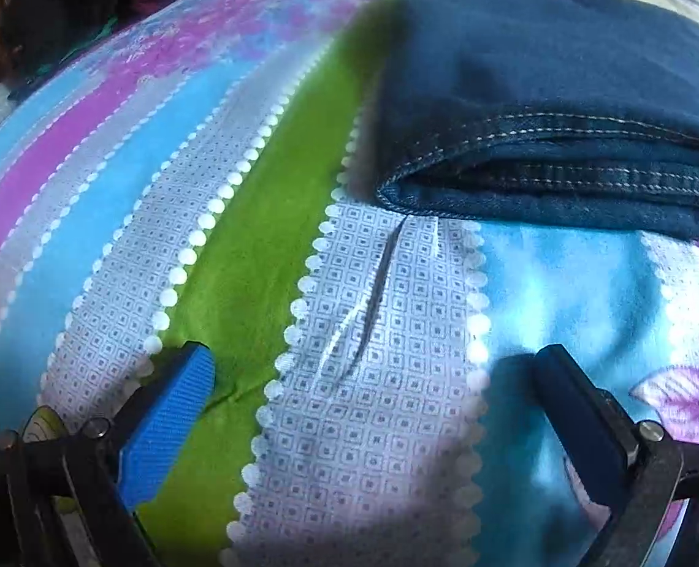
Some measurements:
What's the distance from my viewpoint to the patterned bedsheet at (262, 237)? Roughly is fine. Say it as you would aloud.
fourteen centimetres
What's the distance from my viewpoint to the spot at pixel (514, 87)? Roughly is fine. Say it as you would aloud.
fourteen centimetres
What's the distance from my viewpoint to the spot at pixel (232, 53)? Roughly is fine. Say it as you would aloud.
twenty-three centimetres
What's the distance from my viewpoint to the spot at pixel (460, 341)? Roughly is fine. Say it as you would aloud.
twelve centimetres
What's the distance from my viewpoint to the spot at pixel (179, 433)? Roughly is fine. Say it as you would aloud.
nine centimetres
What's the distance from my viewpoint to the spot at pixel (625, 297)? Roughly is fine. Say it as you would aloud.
twelve centimetres
